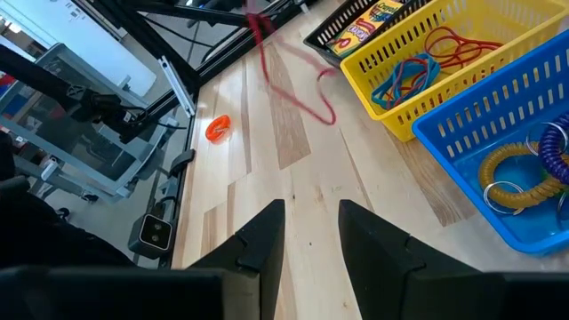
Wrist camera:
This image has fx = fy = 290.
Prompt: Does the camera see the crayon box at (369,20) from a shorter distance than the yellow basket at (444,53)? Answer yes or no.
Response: no

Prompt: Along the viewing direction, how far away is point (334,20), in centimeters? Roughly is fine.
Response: ~41 centimeters

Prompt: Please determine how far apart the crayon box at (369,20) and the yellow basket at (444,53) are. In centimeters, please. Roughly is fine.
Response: ~11 centimeters

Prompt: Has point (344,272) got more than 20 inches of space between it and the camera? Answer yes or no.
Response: no

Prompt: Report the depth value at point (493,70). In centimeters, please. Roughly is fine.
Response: ~22 centimeters

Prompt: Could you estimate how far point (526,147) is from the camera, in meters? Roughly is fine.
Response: ~0.20 meters

